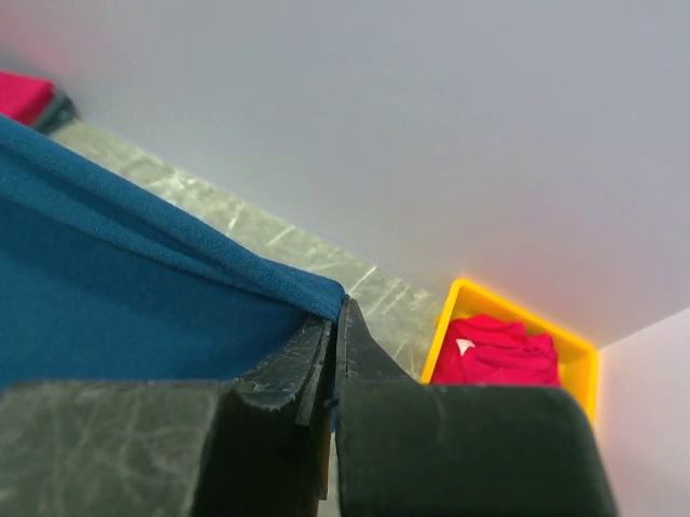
- What is the Euclidean distance between point [397, 183] and point [408, 111] (m)? Return JSON.
- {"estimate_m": 0.108}
- Quick one: depth of point [245, 60] (m)? Return JSON.
- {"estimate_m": 0.506}
- Need depth of point [39, 44] from the camera. Use m. Return JSON.
- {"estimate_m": 0.623}
- Roughly how far is point [245, 60] from point [39, 44] in the actual scene (m)? Return JSON.
- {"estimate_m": 0.365}
- Tell me the distance from the viewpoint to point [408, 111]. Use m. Return JSON.
- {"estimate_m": 0.475}
- how far is it point [599, 51] to point [149, 25]
Use m. Return JSON.
- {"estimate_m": 0.505}
- what depth is point [149, 25] at
Use m. Return JSON.
- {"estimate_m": 0.520}
